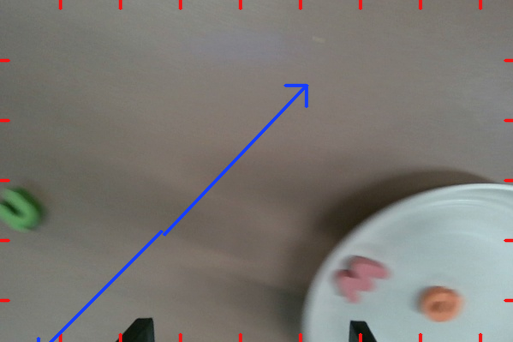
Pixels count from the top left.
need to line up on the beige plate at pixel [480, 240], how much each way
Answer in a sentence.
The end effector points straight at the beige plate at pixel [480, 240] after shifting 14.9 centimetres to the right and 3.0 centimetres up.
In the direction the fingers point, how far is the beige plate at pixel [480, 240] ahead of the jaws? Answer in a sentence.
Along the gripper's pointing direction, the beige plate at pixel [480, 240] lies ahead of the fingertips by 6.0 centimetres.
